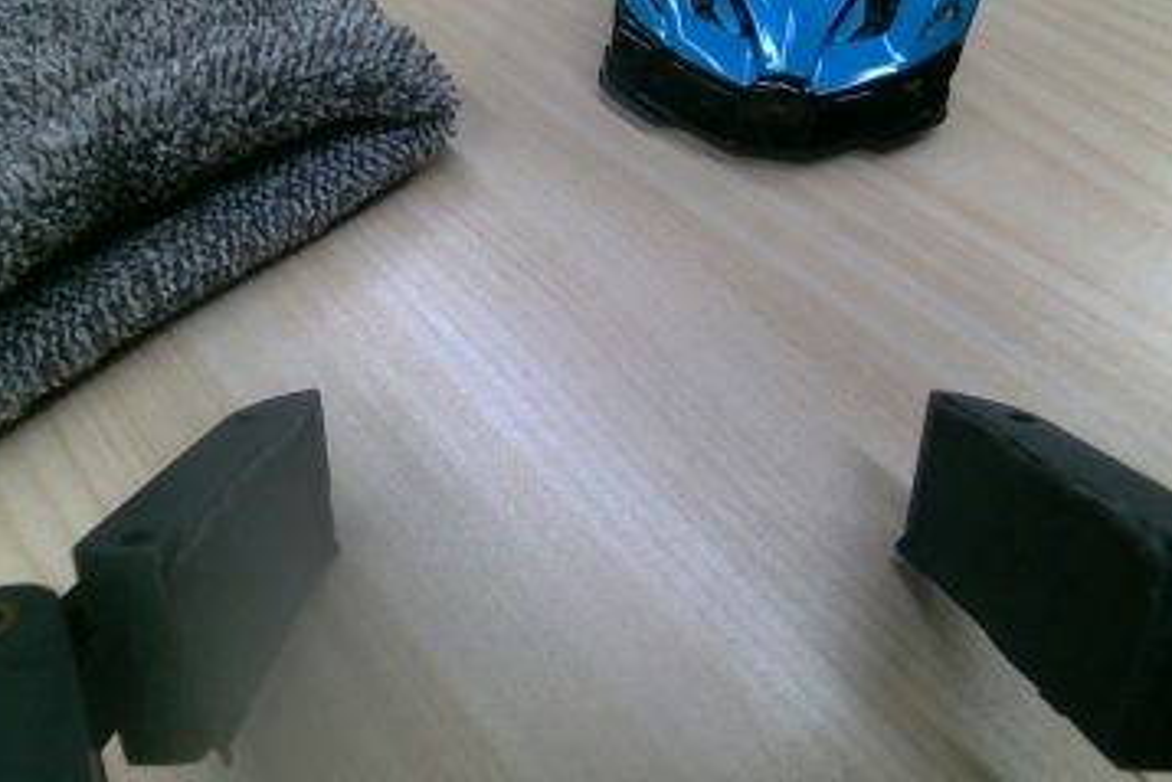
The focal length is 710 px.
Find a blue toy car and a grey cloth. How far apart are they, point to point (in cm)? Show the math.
Blue toy car: pixel (790, 76), depth ≈ 12.7 cm
Grey cloth: pixel (119, 142), depth ≈ 10.2 cm
Offset in the image plane ≈ 10.7 cm
Depth offset = 12.7 − 10.2 = 2.5 cm
Total distance = √(offset in the image plane² + depth offset²) = √(10.7² + 2.5²) = 11.0 cm
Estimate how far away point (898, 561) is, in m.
0.102
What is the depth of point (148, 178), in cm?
10.7
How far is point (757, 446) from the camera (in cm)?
11.1
